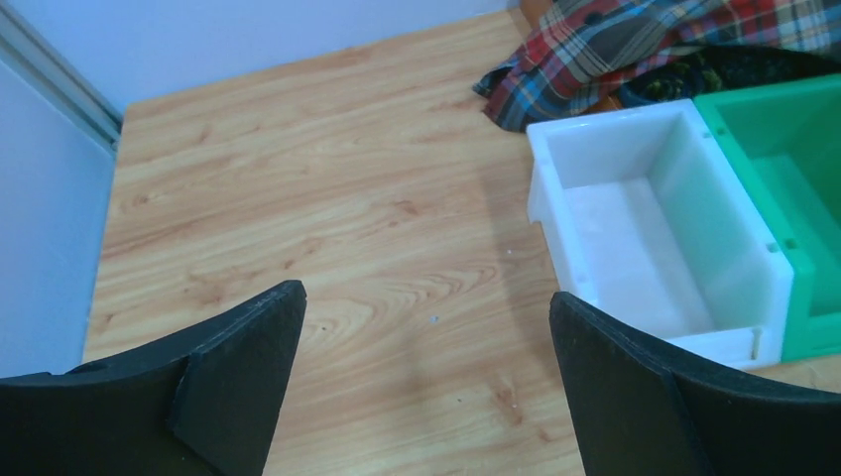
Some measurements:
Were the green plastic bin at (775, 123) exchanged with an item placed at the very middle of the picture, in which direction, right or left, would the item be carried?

right

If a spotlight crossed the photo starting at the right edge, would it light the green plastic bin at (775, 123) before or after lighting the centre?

before

